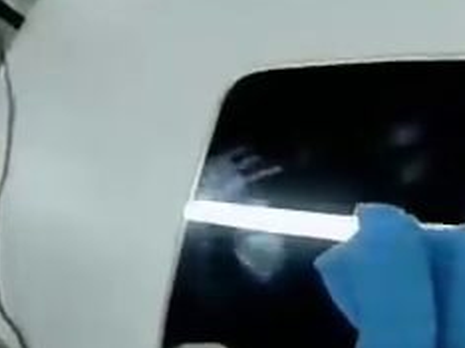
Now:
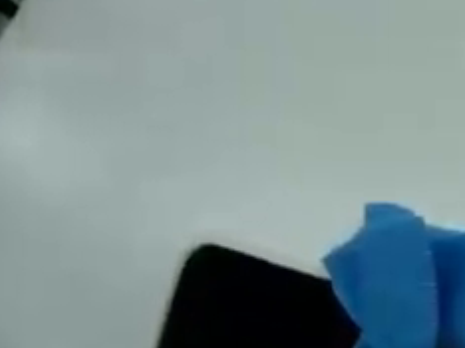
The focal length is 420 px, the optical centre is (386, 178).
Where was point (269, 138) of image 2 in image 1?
out of view
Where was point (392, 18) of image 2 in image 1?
out of view
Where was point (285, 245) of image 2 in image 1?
[316, 57]
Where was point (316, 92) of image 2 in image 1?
out of view
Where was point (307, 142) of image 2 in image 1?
out of view
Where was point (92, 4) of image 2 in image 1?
out of view
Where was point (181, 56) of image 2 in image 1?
out of view
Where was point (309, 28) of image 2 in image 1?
out of view
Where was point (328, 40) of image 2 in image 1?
out of view
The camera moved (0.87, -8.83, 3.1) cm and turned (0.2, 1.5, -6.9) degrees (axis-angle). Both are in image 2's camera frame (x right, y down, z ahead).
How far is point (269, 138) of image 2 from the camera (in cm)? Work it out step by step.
Match in image 1: out of view, so can't triangulate
Estimated depth: about 18.5 cm
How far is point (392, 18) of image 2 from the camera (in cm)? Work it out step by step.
Match in image 1: out of view, so can't triangulate
Estimated depth: about 19.4 cm
